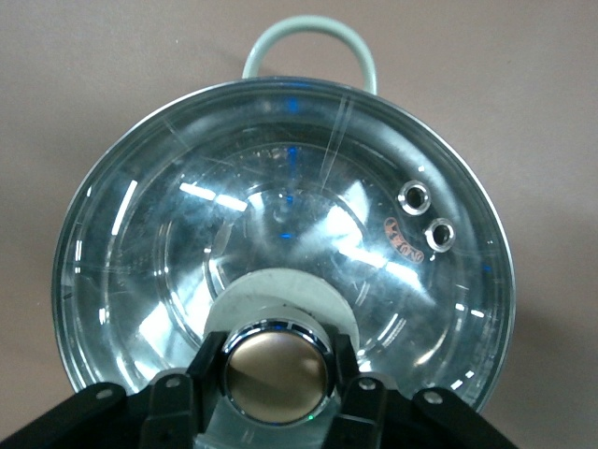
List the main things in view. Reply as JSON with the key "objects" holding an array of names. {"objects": ["glass lid", "gold-coloured knob", "pale green handle", "black gripper fingers", "brownish surface"]}
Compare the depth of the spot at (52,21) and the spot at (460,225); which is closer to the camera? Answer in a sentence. That's the spot at (460,225).
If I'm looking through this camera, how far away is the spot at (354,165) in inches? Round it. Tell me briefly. Looks like 8 inches.
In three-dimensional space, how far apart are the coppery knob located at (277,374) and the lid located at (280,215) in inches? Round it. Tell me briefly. 4 inches
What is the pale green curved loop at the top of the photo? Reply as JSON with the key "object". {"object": "handle"}
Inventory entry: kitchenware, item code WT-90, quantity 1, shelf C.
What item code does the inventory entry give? The item code is WT-90.
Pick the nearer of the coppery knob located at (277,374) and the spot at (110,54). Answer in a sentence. The coppery knob located at (277,374) is the nearer one.
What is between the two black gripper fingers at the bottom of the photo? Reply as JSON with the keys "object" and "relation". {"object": "gold-coloured round knob", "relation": "between the gripper fingers"}
